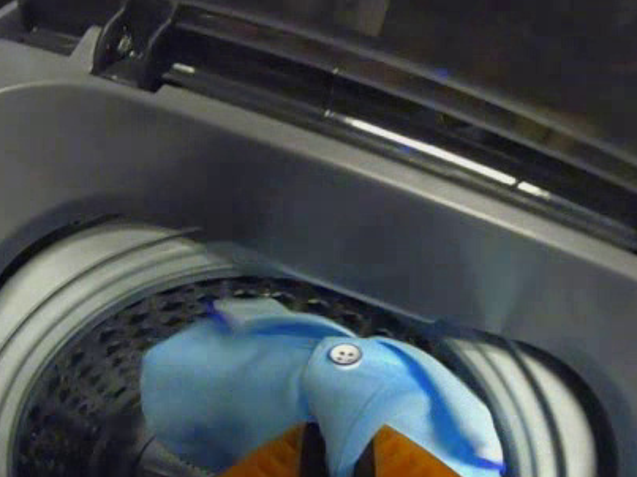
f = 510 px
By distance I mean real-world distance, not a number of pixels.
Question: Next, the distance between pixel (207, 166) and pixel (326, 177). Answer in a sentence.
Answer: The real-world distance between pixel (207, 166) and pixel (326, 177) is approximately 2.0 in.

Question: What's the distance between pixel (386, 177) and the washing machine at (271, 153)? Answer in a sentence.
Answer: The washing machine at (271, 153) lies at a distance from pixel (386, 177) of about 1.7 in.

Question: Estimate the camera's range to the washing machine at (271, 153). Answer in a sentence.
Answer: The washing machine at (271, 153) lies at roughly 7.4 in from the camera.

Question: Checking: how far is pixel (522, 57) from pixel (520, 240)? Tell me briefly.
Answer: The distance from pixel (522, 57) to pixel (520, 240) is 3.2 in.

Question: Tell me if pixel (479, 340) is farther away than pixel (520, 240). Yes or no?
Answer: Yes

